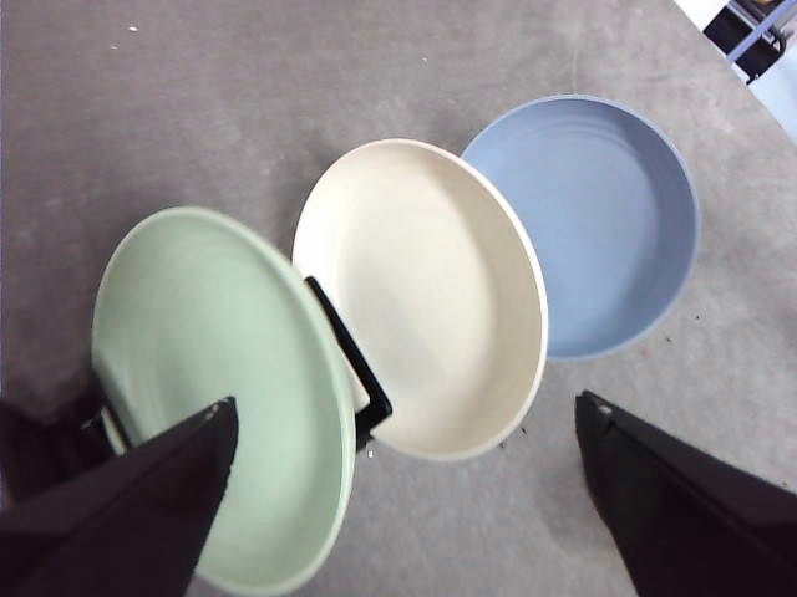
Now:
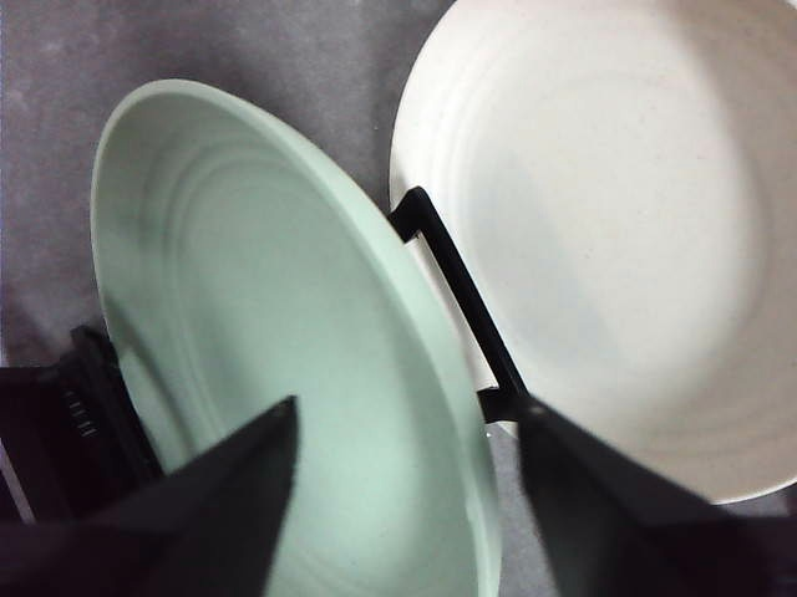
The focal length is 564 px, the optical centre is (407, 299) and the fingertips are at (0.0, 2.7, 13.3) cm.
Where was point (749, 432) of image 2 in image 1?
[511, 397]
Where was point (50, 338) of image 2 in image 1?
[43, 398]
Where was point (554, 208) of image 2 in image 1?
[394, 284]
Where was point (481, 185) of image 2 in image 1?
[351, 275]
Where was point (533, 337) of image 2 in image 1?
[393, 373]
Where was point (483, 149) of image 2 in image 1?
[351, 253]
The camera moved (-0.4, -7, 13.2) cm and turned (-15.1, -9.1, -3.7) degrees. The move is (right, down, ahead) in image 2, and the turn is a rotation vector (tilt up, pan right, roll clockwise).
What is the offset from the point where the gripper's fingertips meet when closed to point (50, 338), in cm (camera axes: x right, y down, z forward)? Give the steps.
Match in image 1: (43, 398)
Lens distortion: small
Corrected for the turn = (43, 398) rotated by (15.1, 9.1, 3.7) degrees = (160, 227)
Parallax in y = 227 - 338 = -111 px
Pixels from centre = 227 - 299 = -72 px
Depth = (focal length * move down - pixels from centre * move ahead) / parallax = (564 * (-7) - (-72) * 13.2) / (-111) = (-3948 - (-950.4)) / (-111) = -2997.6 / (-111) = 27.0 cm
Right of the camera = (x - centre x) * depth / focal length = (50 - 407) * 27.0 / 564 = -17.1 cm
Down from the camera = (y - centre y) * depth / focal length = (338 - 299) * 27.0 / 564 = 1.9 cm
From the fingertips = (right, down, depth) - fingertips = (-17.1, 1.9, 27.0) - (0.0, 2.7, 13.3) = (-17.1, -0.8, 13.7) cm
If I closed now, would that point be between the fingertips? no
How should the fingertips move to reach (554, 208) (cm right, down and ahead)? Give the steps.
Match in image 1: (394, 284)
Lens distortion: small
Corrected for the turn = (394, 284) rotated by (15.1, 9.1, 3.7) degrees = (492, 132)
Parallax in y = 132 - 208 = -76 px
Pixels from centre = 132 - 299 = -167 px
Depth = (focal length * move down - pixels from centre * move ahead) / parallax = (564 * (-7) - (-167) * 13.2) / (-76) = (-3948 - (-2204.4)) / (-76) = -1743.6 / (-76) = 22.9 cm
Right of the camera = (x - centre x) * depth / focal length = (554 - 407) * 22.9 / 564 = 6.0 cm
Down from the camera = (y - centre y) * depth / focal length = (208 - 299) * 22.9 / 564 = -3.7 cm
From the fingertips = (right, down, depth) - fingertips = (6.0, -3.7, 22.9) - (0.0, 2.7, 13.3) = (6.0, -6.4, 9.6) cm
If I closed now, would that point be between the fingertips? no
